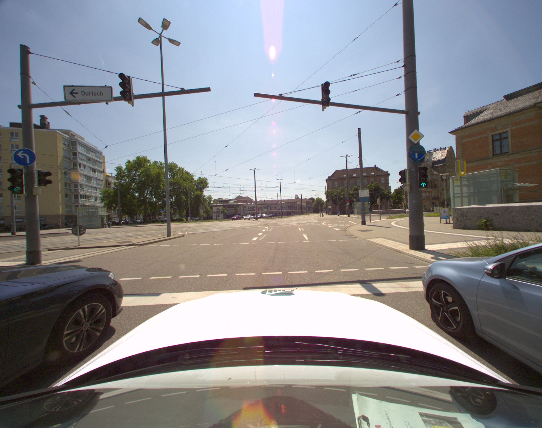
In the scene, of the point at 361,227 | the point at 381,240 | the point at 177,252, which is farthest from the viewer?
the point at 361,227

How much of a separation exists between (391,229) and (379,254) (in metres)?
8.98

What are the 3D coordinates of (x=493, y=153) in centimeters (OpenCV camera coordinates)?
(2504, -666, 2324)

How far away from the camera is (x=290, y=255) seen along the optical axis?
296 inches

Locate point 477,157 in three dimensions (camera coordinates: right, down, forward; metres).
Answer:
(24.30, -6.59, 24.31)

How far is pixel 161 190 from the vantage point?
5917 cm

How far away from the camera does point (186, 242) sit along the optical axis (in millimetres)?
11597

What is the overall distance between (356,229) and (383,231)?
3.18 m

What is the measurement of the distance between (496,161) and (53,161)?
80.5 metres

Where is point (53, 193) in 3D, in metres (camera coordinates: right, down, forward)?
(-51.42, -4.41, 47.19)

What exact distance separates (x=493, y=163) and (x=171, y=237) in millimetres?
34088

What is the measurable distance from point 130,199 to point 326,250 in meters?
65.8

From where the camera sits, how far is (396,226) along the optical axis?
17053 millimetres

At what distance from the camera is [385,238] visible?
1137 centimetres

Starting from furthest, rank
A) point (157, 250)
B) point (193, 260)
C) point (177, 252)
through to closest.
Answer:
point (157, 250) > point (177, 252) > point (193, 260)

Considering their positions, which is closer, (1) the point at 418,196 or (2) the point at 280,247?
(2) the point at 280,247

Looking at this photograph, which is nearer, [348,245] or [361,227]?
[348,245]

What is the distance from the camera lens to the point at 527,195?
21.1 meters

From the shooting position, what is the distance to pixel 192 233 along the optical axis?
1751 cm

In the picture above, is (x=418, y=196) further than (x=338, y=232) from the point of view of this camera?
Yes

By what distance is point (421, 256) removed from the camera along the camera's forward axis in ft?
22.3

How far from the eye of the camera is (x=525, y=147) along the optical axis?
2104 centimetres

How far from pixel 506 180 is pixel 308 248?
1992 centimetres
